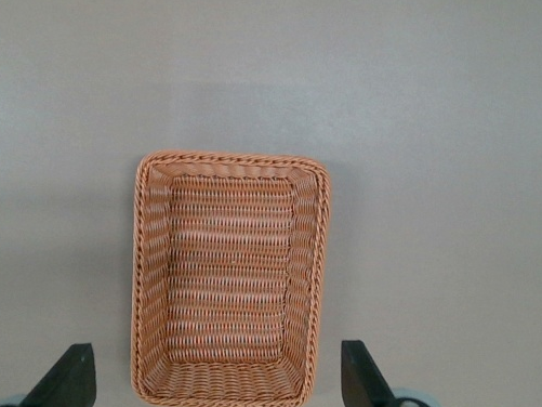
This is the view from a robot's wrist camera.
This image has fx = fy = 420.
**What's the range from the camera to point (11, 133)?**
about 54.7 cm

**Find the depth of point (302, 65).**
about 56.7 cm

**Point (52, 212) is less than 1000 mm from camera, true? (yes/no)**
yes

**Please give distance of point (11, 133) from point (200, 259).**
about 31.2 cm

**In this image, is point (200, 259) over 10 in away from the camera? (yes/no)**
yes

